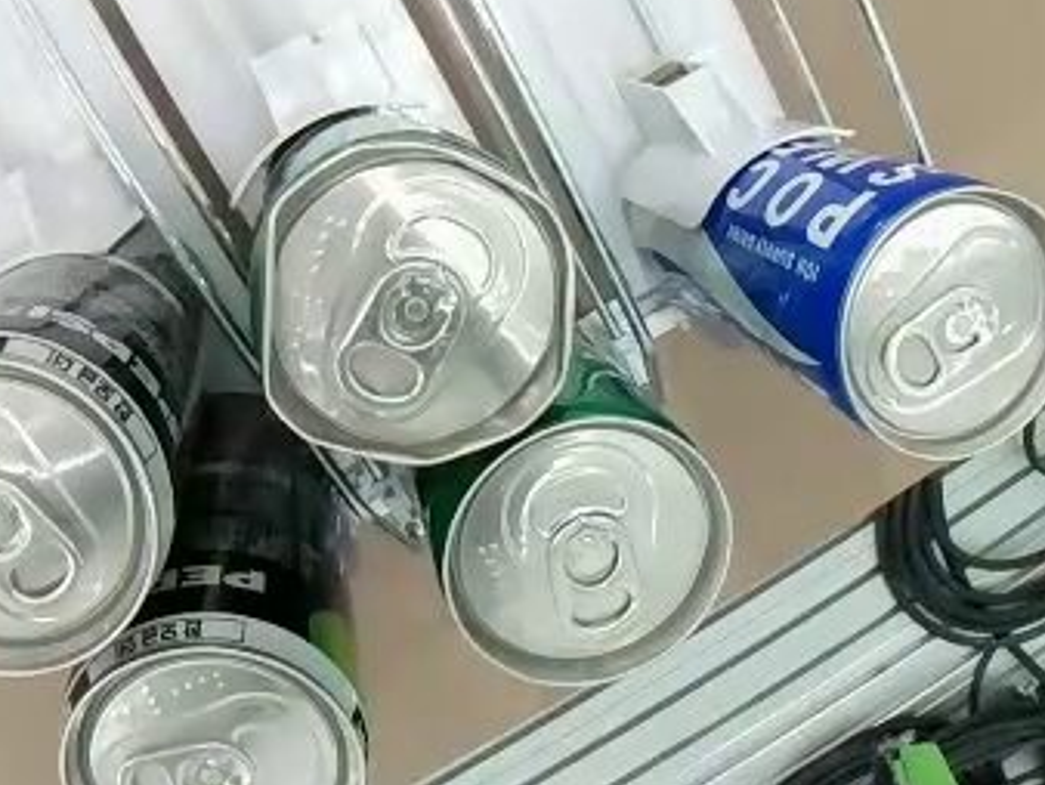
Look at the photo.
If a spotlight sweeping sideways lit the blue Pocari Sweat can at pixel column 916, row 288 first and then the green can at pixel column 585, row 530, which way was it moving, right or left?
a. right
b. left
b
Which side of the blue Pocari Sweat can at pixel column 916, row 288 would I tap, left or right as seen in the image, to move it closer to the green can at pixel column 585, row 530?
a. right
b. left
a
